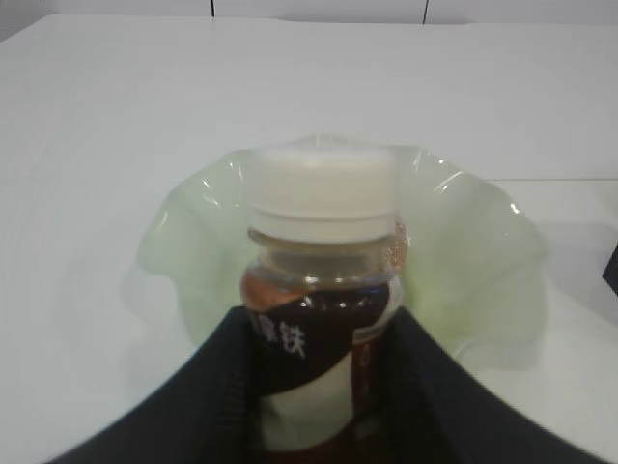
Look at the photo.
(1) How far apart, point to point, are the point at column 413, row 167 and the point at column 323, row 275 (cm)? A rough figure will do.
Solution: 25
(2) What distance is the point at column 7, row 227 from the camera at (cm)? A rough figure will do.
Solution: 35
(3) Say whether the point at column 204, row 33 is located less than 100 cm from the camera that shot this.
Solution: Yes
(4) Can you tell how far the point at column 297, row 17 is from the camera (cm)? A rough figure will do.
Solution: 91
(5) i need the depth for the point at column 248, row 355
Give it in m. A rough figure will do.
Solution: 0.10
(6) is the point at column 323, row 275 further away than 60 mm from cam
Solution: Yes
